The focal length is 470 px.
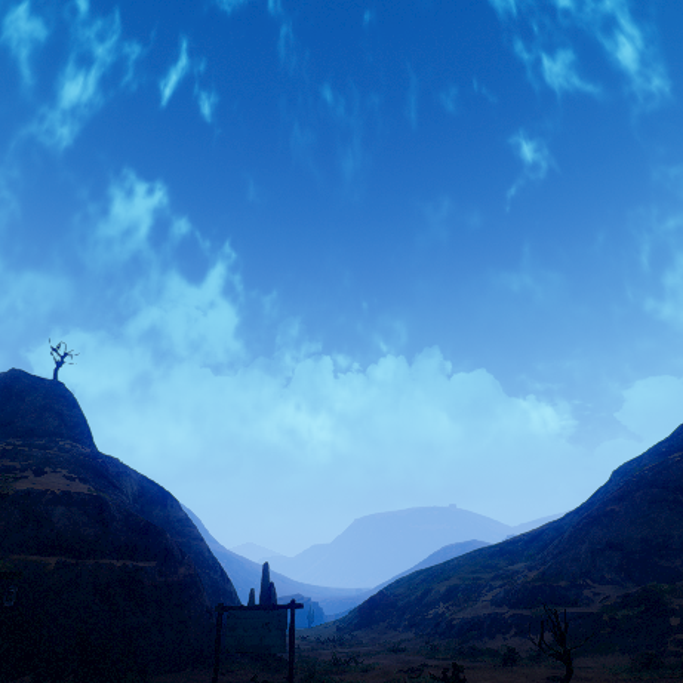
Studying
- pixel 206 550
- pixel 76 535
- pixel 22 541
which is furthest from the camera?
pixel 206 550

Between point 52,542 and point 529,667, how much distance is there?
744 inches

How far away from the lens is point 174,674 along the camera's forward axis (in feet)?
55.9

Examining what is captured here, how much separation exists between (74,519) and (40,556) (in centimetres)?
354

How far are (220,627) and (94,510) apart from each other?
9453 millimetres

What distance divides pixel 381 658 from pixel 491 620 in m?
7.53

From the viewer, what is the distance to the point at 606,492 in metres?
42.3

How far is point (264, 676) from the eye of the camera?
56.0ft

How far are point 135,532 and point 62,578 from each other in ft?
20.2

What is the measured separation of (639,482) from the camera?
31.4 m

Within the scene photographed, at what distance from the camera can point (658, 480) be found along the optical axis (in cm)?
2997

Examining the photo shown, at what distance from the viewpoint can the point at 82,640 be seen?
14.9 metres

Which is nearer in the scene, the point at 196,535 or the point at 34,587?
the point at 34,587

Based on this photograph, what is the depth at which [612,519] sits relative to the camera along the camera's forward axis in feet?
99.9

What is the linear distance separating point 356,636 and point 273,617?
28.5m

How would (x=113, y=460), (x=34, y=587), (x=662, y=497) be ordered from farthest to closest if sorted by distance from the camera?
1. (x=113, y=460)
2. (x=662, y=497)
3. (x=34, y=587)

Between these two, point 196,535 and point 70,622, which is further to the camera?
point 196,535

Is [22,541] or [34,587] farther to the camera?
[22,541]

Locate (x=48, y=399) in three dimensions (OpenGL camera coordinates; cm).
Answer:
(-2527, -492, -4083)

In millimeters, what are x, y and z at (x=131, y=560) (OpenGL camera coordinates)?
(-9045, -9381, -20624)

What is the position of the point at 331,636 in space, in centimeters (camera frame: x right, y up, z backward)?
(-97, -2631, -4332)

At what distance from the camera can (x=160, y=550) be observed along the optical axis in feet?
72.2

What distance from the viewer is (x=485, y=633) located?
2611 centimetres
